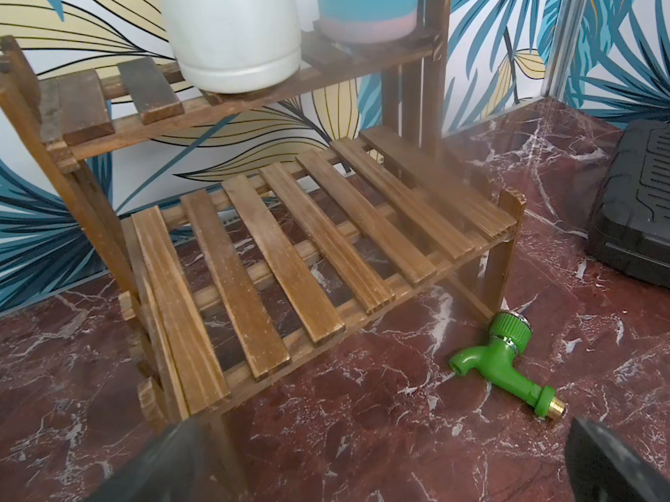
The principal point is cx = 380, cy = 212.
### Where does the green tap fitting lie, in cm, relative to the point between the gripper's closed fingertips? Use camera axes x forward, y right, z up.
(29.3, 11.8, -8.2)

